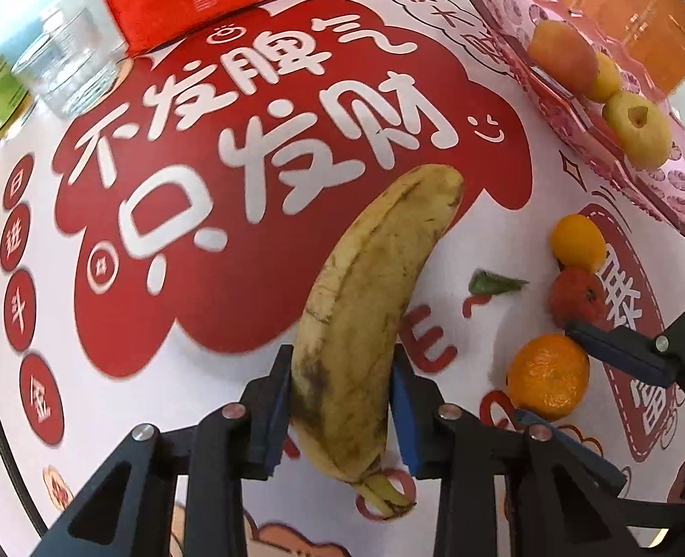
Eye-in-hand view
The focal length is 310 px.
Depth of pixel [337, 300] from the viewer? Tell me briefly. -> Maybe 102 millimeters.
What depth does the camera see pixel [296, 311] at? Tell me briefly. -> Close to 136 millimeters.
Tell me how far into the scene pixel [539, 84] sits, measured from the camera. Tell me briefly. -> Around 106 millimeters.
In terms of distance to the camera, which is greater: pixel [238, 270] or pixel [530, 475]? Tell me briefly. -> Probably pixel [238, 270].
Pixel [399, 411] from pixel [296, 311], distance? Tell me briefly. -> Around 66 millimeters.
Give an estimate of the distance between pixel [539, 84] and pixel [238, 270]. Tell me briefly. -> Roughly 177 millimeters in a straight line.
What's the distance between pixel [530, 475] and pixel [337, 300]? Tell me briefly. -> Approximately 80 millimeters.
